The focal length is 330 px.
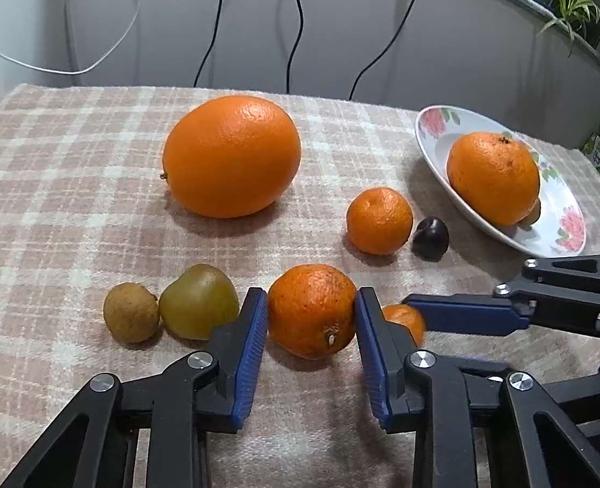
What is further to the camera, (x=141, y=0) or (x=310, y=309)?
(x=141, y=0)

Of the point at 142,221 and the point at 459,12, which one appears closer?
the point at 142,221

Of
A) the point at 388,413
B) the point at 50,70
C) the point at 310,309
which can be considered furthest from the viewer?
the point at 50,70

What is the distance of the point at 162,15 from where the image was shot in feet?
1.099

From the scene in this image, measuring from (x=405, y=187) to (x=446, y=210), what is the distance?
3.5cm

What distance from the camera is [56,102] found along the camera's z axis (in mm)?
211

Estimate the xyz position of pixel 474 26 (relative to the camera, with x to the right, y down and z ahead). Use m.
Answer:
(0.283, -0.345, 0.397)

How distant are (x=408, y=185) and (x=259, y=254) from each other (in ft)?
0.421

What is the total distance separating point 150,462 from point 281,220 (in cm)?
15.3

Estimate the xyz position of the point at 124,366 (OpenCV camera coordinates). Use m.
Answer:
(-0.074, 0.053, 0.121)

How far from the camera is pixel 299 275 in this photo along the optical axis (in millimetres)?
127

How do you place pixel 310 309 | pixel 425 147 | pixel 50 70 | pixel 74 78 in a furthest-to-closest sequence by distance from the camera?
pixel 74 78 → pixel 50 70 → pixel 425 147 → pixel 310 309

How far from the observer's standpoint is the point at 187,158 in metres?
0.145

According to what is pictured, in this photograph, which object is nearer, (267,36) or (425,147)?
(425,147)

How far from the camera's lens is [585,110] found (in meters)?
0.559

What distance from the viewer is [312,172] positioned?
221 millimetres

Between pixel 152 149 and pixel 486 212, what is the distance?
229mm

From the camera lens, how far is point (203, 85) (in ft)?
1.431

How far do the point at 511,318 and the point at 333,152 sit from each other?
0.563ft

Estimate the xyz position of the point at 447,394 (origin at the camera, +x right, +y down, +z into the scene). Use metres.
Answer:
(0.034, 0.036, 0.067)

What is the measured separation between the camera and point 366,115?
288 millimetres

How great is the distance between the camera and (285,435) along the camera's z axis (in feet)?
0.387

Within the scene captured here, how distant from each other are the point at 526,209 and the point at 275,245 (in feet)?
0.553
